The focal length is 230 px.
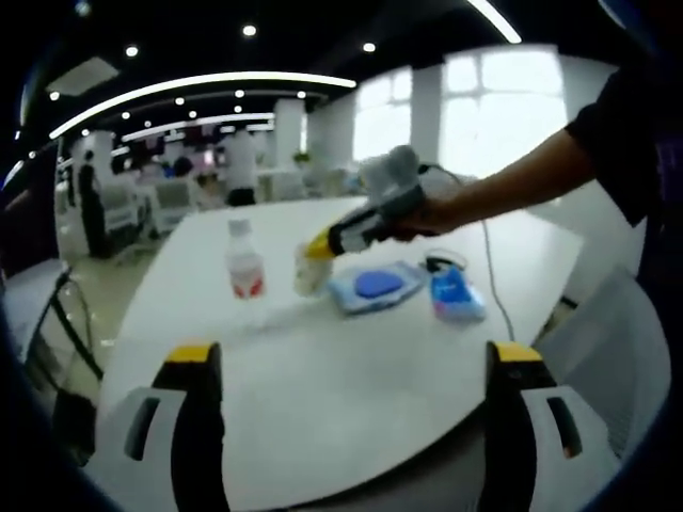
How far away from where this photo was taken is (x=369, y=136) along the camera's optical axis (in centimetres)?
421.9

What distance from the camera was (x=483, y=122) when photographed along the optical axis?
81.90 inches

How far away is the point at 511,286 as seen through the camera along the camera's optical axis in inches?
18.30

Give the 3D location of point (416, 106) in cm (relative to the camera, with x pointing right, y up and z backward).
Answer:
(103.2, 221.4, -287.0)

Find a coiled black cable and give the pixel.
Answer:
[446,259]

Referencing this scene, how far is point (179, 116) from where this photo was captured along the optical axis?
4.068m

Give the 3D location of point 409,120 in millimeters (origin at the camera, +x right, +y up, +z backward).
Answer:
(940, 2051, -3067)

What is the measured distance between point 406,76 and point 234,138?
9.947 ft

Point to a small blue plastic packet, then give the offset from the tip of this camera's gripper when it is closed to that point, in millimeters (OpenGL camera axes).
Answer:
(456, 298), offset (210, -42, -276)

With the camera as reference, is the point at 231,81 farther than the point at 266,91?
No

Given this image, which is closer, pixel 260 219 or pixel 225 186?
pixel 260 219

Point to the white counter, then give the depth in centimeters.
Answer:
(352, 362), 28.3 centimeters

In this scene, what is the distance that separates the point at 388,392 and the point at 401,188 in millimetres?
247

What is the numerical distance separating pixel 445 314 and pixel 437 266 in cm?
18.1

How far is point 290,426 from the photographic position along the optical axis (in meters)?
0.186

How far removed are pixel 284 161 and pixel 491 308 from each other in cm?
571.1

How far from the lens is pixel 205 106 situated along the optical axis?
424.4 centimetres

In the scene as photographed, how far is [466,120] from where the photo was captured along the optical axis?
89.82 inches

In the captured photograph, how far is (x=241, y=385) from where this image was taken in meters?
0.225

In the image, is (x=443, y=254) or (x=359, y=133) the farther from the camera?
(x=359, y=133)
